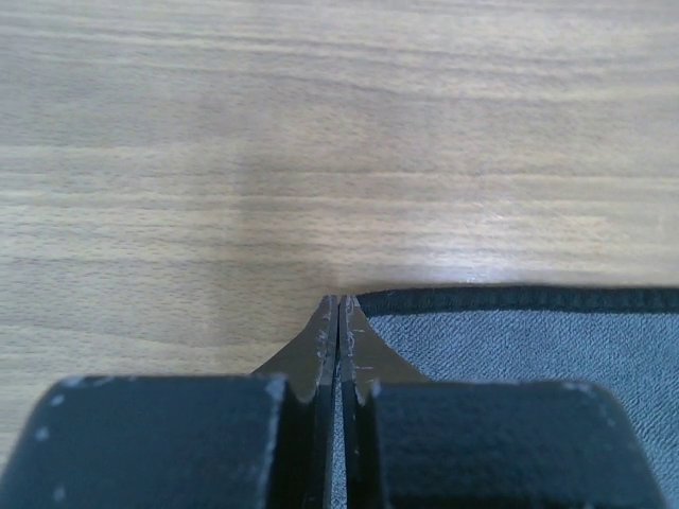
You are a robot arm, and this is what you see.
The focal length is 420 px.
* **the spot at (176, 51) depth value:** 0.15m
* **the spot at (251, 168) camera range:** 0.16m
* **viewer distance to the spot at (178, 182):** 0.16m
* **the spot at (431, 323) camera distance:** 0.16m
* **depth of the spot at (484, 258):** 0.16m
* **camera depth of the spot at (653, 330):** 0.16m
